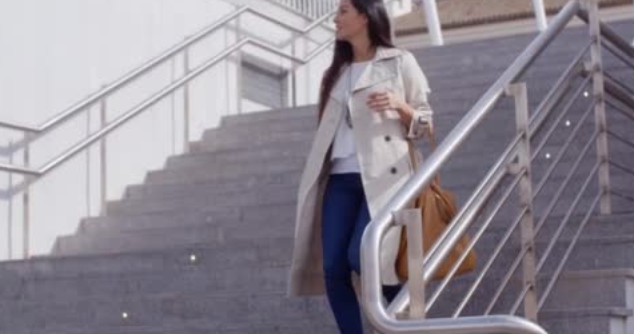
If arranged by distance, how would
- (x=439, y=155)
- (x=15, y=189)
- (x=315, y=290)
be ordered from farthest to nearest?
(x=15, y=189), (x=315, y=290), (x=439, y=155)

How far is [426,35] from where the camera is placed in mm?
30998

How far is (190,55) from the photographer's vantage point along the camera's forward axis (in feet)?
35.4

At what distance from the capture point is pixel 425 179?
411cm

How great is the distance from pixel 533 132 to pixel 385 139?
0.62 metres

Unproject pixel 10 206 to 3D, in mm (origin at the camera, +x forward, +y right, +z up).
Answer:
(8648, -2007, -258)

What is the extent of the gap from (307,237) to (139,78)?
516 centimetres

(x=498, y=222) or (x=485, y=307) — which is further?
(x=498, y=222)

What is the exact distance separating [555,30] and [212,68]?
17.8 ft

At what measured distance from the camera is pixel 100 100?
9551 mm

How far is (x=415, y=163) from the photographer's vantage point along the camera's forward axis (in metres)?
5.17

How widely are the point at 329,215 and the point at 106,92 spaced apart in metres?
4.44

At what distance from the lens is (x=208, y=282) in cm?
663

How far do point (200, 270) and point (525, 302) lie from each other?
2250 millimetres

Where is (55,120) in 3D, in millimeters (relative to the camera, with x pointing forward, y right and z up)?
(8644, -1708, 301)

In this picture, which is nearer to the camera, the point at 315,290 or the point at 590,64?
the point at 315,290

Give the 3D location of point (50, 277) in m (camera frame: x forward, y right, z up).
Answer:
(7.22, -1.46, -0.60)

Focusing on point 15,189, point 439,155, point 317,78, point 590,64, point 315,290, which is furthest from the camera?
point 317,78

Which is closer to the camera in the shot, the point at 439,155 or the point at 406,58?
the point at 439,155

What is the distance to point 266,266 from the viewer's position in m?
6.60

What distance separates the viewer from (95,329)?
6153 millimetres

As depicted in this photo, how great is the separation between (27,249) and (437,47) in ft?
12.7

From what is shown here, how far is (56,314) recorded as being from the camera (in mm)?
6652
